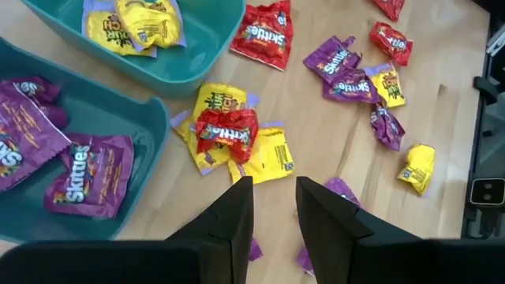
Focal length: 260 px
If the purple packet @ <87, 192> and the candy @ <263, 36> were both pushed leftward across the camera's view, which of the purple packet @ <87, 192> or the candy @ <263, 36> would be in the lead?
the purple packet
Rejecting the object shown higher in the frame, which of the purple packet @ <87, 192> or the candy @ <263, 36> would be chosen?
the purple packet
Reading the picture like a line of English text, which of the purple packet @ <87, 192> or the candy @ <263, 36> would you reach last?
the candy
